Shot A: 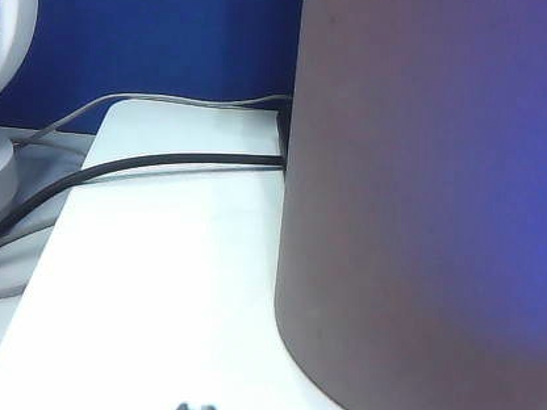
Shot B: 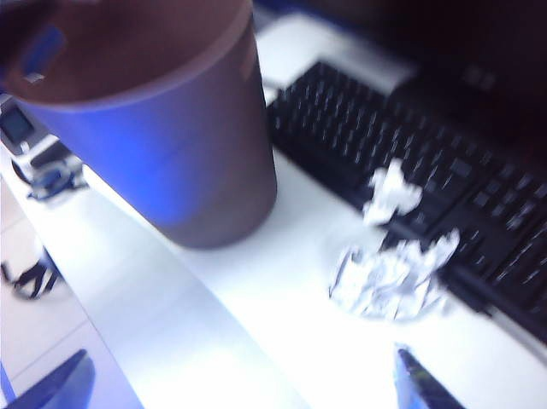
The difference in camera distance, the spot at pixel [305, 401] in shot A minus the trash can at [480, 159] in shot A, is 3 in.
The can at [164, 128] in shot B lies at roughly 11 in from the camera.
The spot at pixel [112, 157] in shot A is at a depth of 18 in.
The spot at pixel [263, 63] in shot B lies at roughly 26 in from the camera.
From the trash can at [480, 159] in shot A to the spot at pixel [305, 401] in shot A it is 5 in.
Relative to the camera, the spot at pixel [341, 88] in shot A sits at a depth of 8 in.
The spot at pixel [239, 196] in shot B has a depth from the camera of 16 in.
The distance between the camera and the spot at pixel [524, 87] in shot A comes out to 7 in.
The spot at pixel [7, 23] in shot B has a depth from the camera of 10 in.
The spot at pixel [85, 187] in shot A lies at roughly 16 in from the camera.
